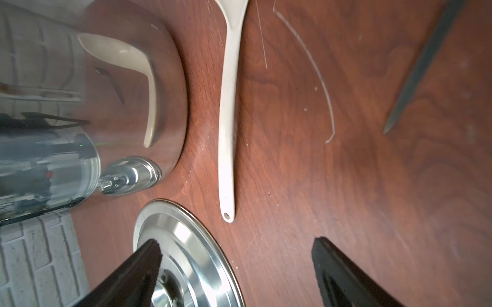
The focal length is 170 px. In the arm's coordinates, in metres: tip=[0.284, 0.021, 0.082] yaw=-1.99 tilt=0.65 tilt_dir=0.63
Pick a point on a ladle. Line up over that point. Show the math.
Ladle: pixel (229, 106)
Where the gripper would land: (285, 200)
Error right in the picture ≈ -0.056 m
Error up in the picture ≈ 0.080 m
Picture right, in the arm's axes = (cos(yaw), sin(yaw)) = (cos(-1.99), sin(-1.99)) = (-0.407, -0.913)
Picture up, in the arm's axes = (-sin(yaw), cos(yaw)) = (0.913, -0.407)
Move = error right × picture right + error up × picture up = -0.056 × (-0.407, -0.913) + 0.080 × (0.913, -0.407) = (0.096, 0.019) m
New position = tip + move = (0.284, 0.021) + (0.096, 0.019) = (0.380, 0.040) m
Length of the move = √(0.096² + 0.019²) = 0.098 m
Lined up before the move (within 0.02 m)? 0.098 ≥ 0.02, so no
